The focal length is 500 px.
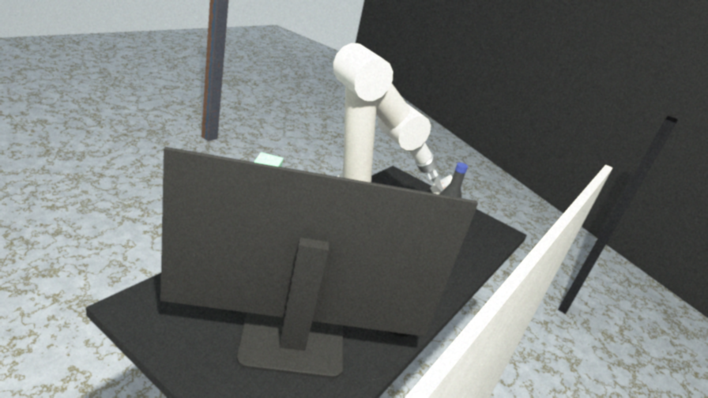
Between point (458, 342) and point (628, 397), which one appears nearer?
point (458, 342)

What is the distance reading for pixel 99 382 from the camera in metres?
1.825

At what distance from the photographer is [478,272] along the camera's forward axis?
57.09 inches

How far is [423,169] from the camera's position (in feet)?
4.922

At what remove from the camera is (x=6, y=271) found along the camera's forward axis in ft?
7.163

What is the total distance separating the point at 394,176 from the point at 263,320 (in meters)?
0.916

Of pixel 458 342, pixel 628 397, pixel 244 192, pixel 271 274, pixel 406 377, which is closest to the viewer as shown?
pixel 458 342

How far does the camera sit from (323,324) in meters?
1.126

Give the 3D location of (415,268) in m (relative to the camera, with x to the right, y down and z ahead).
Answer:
(0.121, 0.138, 0.979)

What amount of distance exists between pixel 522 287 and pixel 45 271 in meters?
2.136

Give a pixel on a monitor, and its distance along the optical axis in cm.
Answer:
[303, 255], 92.1 cm

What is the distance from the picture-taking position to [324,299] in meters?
1.013

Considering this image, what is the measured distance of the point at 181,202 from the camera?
2.907 ft

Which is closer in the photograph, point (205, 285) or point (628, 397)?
point (205, 285)

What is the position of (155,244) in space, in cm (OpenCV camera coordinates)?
(-101.7, 23.2, 254.2)

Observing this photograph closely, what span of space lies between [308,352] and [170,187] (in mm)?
449

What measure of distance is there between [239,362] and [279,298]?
14.9 cm

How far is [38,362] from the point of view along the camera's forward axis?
1844 mm
